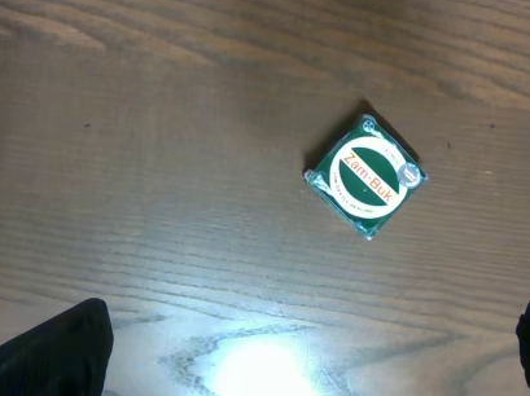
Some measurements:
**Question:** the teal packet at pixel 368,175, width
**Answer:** I'd say 6.2 cm.

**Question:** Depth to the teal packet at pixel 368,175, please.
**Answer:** Looks like 29.0 cm.

